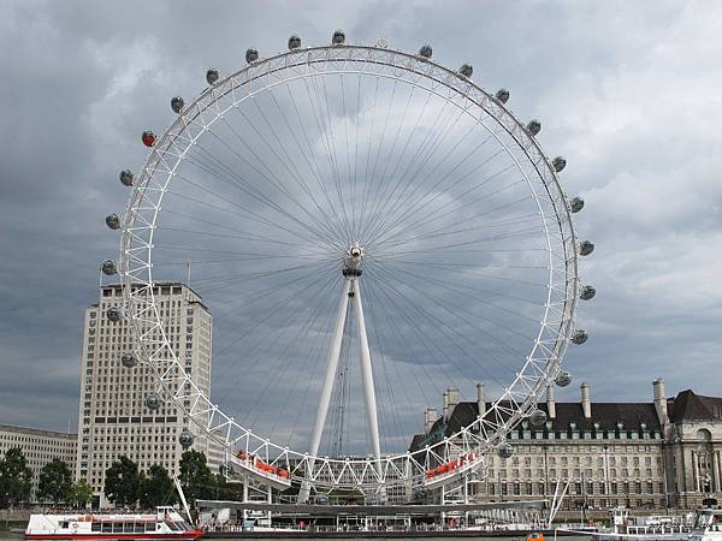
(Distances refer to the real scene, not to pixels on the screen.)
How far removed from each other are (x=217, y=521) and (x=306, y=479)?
12.8 metres

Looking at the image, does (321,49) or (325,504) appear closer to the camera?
(321,49)

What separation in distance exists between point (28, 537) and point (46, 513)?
20.7ft

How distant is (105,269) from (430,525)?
35.7 m

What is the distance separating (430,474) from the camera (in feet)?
245

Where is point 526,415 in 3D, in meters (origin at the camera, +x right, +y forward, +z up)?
(13.24, 70.56, -11.61)

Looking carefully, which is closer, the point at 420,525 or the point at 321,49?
the point at 321,49

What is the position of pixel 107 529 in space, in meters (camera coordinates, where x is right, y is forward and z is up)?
(-20.33, 70.75, -20.81)

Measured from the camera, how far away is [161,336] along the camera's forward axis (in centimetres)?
6594

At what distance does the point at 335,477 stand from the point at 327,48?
3325cm

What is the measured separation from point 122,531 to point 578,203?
44.8 meters

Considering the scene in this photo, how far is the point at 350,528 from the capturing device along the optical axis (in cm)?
7612

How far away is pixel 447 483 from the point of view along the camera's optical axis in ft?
247

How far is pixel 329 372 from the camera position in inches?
2638

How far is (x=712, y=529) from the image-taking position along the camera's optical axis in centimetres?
5816

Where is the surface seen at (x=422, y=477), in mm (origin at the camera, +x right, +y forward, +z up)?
(5215, 74188, -17469)

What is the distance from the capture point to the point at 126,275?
65000mm

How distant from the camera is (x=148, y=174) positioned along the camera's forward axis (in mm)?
65062

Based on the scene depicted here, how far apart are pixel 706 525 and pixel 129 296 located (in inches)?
1694

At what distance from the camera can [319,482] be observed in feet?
228
